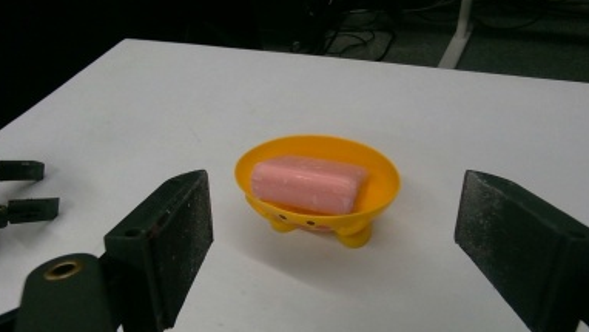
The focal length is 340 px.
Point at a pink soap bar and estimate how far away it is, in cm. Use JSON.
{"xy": [307, 182], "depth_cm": 22.2}
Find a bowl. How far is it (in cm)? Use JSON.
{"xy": [350, 226], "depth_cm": 22.9}
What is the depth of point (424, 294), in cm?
23.2
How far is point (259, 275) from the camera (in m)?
0.26
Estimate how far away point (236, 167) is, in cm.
26.7
